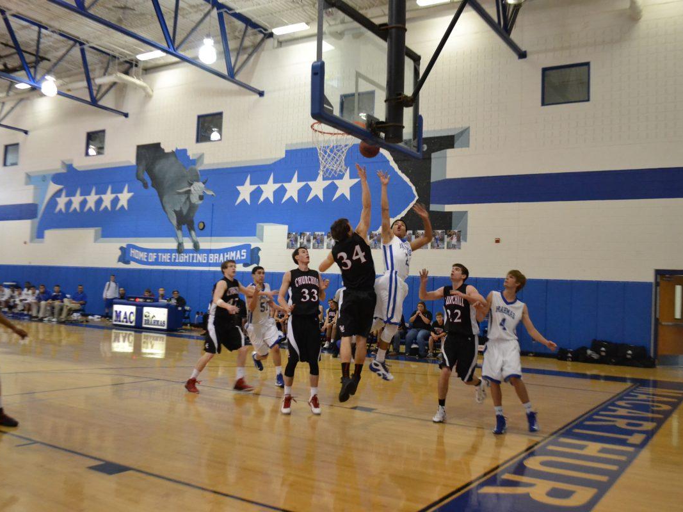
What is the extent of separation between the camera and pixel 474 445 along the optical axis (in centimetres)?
511

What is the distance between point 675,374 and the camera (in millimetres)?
11243

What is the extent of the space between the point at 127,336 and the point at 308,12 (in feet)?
31.5

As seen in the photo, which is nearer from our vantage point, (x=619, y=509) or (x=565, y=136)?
(x=619, y=509)

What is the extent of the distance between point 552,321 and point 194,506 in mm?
11360

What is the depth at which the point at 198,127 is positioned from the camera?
61.2ft

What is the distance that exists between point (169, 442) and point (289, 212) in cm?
1217

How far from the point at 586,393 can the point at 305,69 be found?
11866 mm

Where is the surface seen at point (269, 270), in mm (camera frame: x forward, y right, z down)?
(16842, -2044, 407)

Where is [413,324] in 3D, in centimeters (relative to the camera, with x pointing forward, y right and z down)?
(1392, 170, 160)

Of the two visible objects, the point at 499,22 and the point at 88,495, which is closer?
the point at 88,495

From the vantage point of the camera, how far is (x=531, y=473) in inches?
169

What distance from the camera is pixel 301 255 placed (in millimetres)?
6256

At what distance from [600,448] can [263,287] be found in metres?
4.62

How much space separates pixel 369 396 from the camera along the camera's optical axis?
753cm

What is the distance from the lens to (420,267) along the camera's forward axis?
14998 mm

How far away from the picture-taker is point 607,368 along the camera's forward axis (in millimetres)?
11703

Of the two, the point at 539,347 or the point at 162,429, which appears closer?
the point at 162,429

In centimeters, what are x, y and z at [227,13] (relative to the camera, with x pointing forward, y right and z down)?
(1593, -304, -649)

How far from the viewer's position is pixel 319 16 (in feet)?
21.3

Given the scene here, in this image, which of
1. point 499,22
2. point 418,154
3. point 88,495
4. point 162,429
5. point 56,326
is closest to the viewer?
point 88,495

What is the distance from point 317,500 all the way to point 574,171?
11413 millimetres

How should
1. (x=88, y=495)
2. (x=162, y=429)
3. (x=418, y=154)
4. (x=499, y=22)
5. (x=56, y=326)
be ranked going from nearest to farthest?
(x=88, y=495)
(x=162, y=429)
(x=418, y=154)
(x=499, y=22)
(x=56, y=326)
